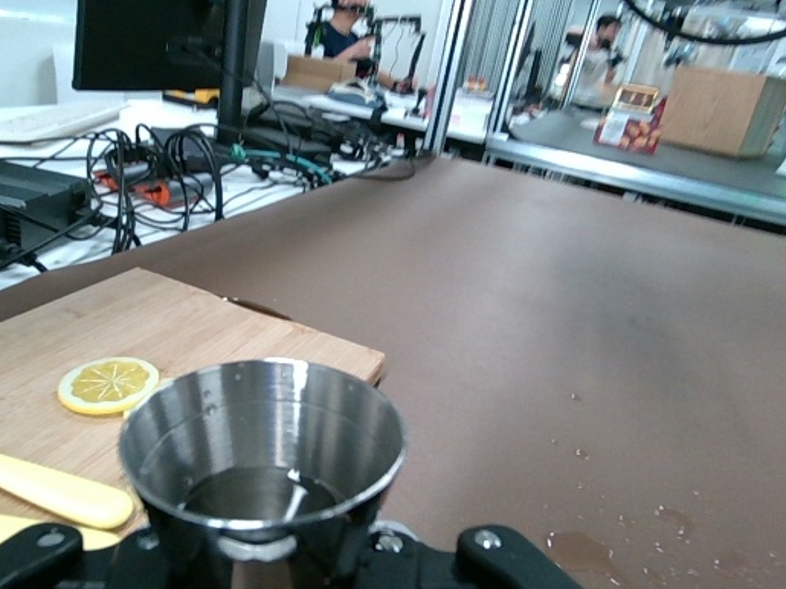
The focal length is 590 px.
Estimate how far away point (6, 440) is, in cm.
29.9
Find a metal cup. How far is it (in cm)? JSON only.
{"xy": [261, 464], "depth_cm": 13.6}
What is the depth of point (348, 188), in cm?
98.4
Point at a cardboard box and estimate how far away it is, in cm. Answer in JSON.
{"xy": [309, 74], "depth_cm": 257.7}
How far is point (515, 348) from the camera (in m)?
0.531
